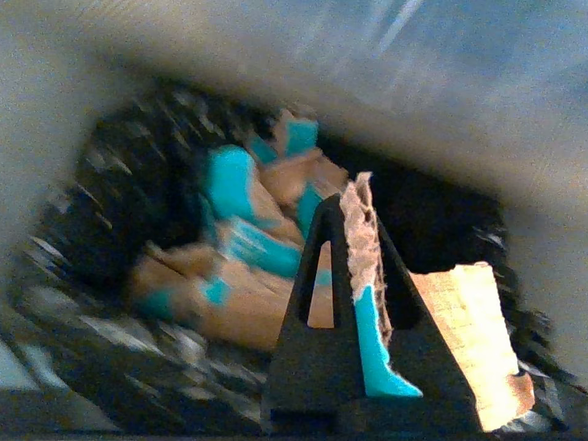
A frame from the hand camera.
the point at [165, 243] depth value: 39.8 cm.
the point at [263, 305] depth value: 28.8 cm.
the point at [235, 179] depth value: 42.4 cm.
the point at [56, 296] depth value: 20.7 cm.
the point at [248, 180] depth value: 42.8 cm.
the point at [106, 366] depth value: 21.4 cm.
